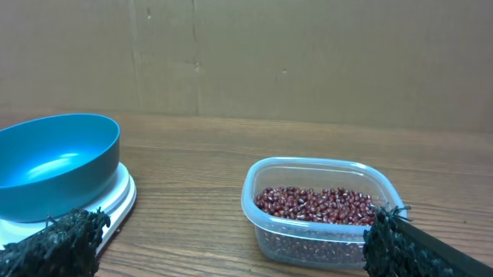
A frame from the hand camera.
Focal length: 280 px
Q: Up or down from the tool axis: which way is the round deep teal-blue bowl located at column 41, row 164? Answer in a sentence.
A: To aim directly at the round deep teal-blue bowl located at column 41, row 164, the end effector must shift, in its own frame, down.
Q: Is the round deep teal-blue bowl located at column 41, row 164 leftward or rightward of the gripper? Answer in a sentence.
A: Aligning the TCP with the round deep teal-blue bowl located at column 41, row 164 requires a shift to the left.
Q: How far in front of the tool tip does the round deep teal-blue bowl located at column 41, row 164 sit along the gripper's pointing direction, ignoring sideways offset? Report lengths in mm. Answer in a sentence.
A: The approach depth from the fingertips to the round deep teal-blue bowl located at column 41, row 164 is about 247 mm.
